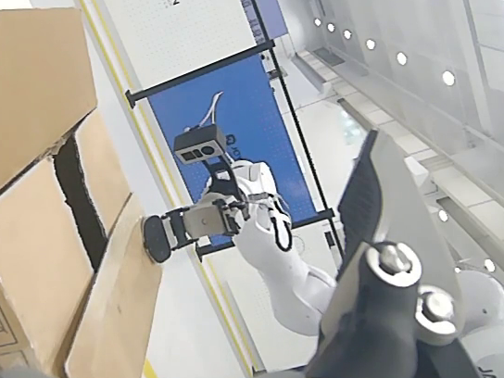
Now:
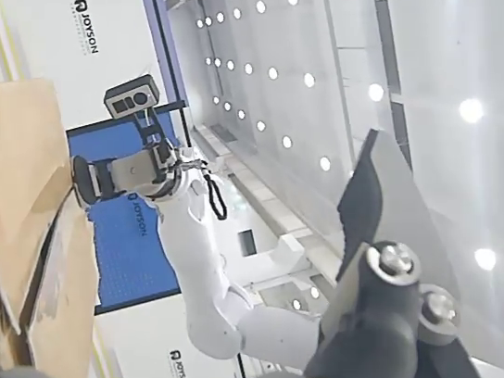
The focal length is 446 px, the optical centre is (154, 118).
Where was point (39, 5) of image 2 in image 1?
out of view
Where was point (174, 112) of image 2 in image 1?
[265, 53]
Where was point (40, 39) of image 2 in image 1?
out of view
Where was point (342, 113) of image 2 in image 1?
[465, 19]
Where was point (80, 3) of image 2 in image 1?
out of view
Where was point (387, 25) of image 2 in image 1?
out of view
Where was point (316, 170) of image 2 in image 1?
[437, 85]
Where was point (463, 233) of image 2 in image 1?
out of view
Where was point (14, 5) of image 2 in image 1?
out of view
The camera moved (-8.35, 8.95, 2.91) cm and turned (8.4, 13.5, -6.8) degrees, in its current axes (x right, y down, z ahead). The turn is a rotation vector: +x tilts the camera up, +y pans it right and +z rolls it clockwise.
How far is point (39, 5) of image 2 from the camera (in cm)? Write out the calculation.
Match in image 1: out of view, so can't triangulate
Estimated depth ≈ 306.0 cm
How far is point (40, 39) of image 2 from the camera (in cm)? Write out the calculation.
Match in image 1: out of view, so can't triangulate
Estimated depth ≈ 309.0 cm
